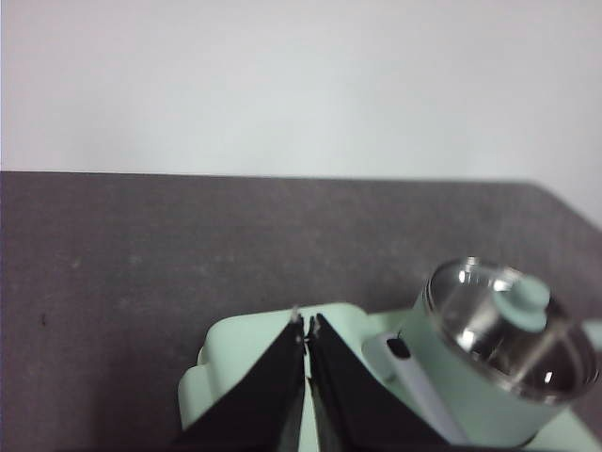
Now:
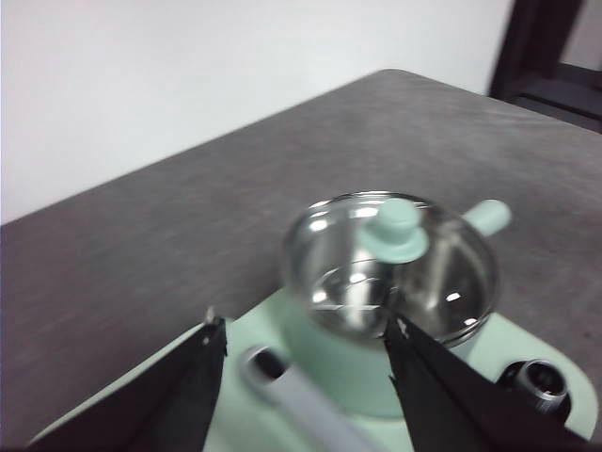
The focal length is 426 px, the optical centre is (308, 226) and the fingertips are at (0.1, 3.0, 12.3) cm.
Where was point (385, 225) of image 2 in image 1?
[521, 295]
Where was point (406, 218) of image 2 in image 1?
[539, 297]
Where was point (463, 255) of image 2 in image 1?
[565, 350]
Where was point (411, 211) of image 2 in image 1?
[544, 294]
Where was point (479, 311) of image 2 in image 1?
[568, 391]
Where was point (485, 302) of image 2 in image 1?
[576, 389]
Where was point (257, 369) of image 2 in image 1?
[387, 346]
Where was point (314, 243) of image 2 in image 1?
[450, 286]
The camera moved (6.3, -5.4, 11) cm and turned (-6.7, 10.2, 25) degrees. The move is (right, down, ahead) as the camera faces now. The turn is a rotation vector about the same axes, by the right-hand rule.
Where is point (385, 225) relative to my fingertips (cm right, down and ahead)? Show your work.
In image 1: (521, 295)
Lens distortion: small
Without the rotation = (521, 295) rotated by (6.7, -10.2, -25) degrees = (433, 169)
Parallax in y = 169 - 225 = -56 px
Pixels from centre = 169 - 226 = -57 px
Depth = (focal length × move down - pixels from centre × move ahead) / parallax = (426 × (-5.4) - (-57) × 11) / (-56) = (-2300.4 - (-627)) / (-56) = -1673.4 / (-56) = 29.9 cm
Right of the camera = (x - centre x) × depth / focal length = (385 - 308) × 29.9 / 426 = 5.4 cm
Down from the camera = (y - centre y) × depth / focal length = (225 - 226) × 29.9 / 426 = -0.1 cm
From the fingertips = (right, down, depth) - fingertips = (5.4, -0.1, 29.9) - (0.1, 3.0, 12.3) = (5.3, -3.1, 17.6) cm
Between the fingers? no
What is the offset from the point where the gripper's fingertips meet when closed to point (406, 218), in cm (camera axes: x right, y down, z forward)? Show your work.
In image 1: (539, 297)
Lens distortion: small
Without the rotation = (539, 297) rotated by (6.7, -10.2, -25) degrees = (448, 164)
Parallax in y = 164 - 218 = -54 px
Pixels from centre = 164 - 226 = -62 px
Depth = (focal length × move down - pixels from centre × move ahead) / parallax = (426 × (-5.4) - (-62) × 11) / (-54) = (-2300.4 - (-682)) / (-54) = -1618.4 / (-54) = 30.0 cm
Right of the camera = (x - centre x) × depth / focal length = (406 - 308) × 30.0 / 426 = 6.9 cm
Down from the camera = (y - centre y) × depth / focal length = (218 - 226) × 30.0 / 426 = -0.6 cm
From the fingertips = (right, down, depth) - fingertips = (6.9, -0.6, 30.0) - (0.1, 3.0, 12.3) = (6.8, -3.6, 17.7) cm
Between the fingers? no
